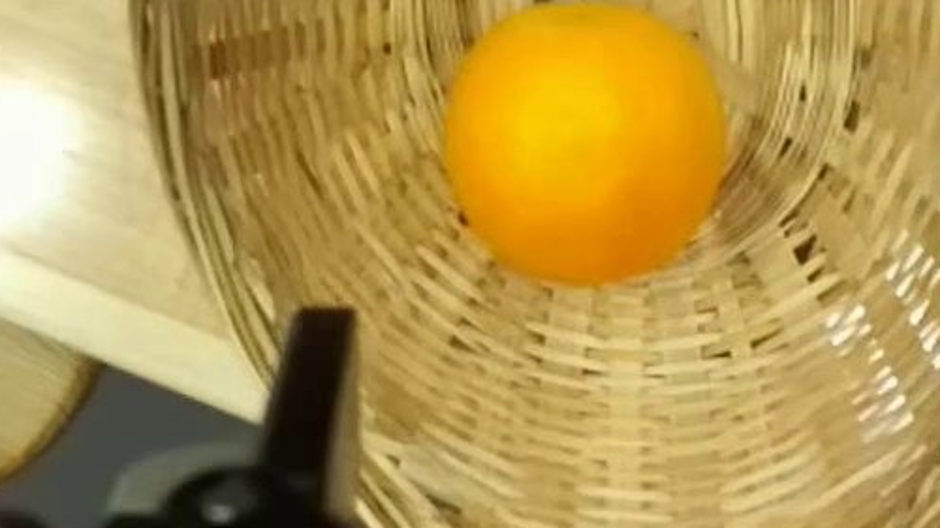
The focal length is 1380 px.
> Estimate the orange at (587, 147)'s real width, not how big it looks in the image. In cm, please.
~5.5 centimetres
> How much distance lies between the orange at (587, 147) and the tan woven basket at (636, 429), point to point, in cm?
~7.7 centimetres
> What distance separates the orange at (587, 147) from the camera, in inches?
~9.8 inches
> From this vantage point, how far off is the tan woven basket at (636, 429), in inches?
~11.7 inches
